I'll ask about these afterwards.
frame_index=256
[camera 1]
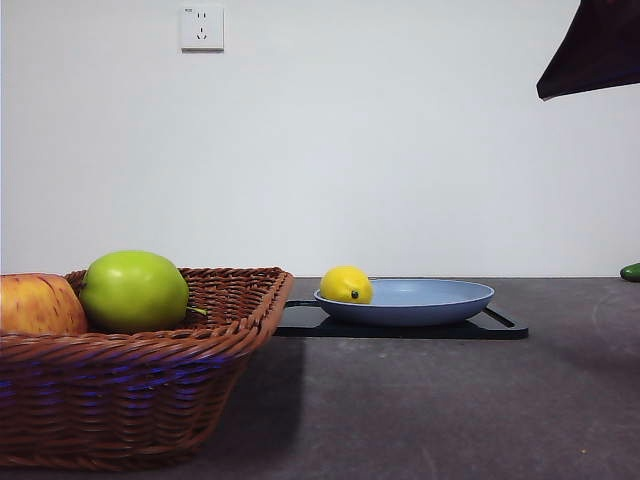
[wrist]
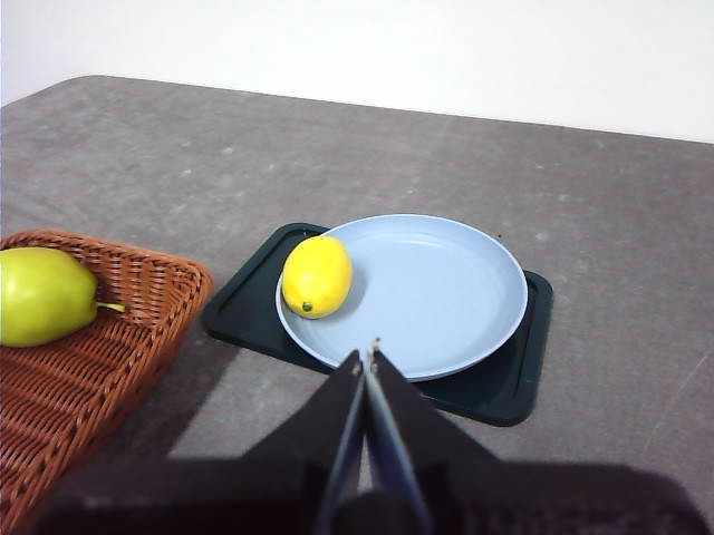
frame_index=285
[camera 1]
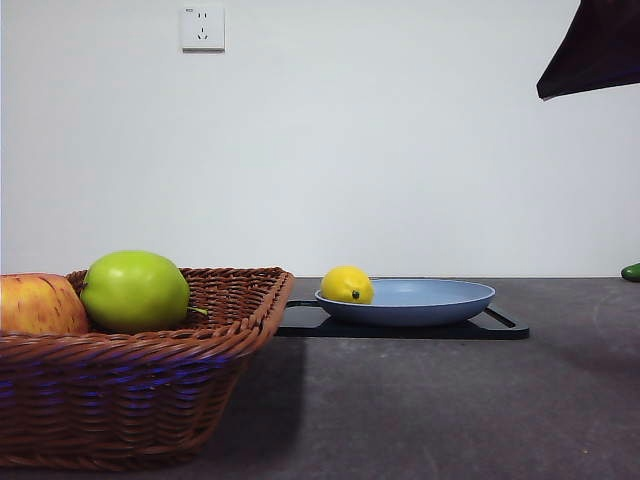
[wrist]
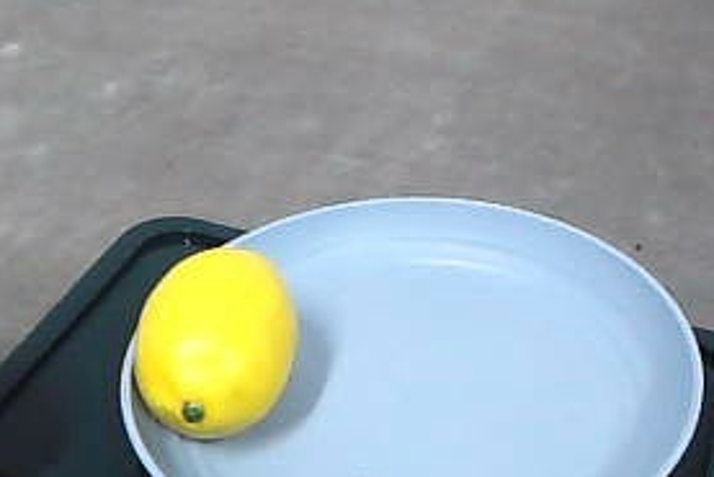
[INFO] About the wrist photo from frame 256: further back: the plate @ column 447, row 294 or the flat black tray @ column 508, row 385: The plate.
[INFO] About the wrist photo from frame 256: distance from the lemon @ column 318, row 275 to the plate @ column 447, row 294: 11.3 cm.
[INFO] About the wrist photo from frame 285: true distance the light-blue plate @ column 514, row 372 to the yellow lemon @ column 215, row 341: 11.6 cm.
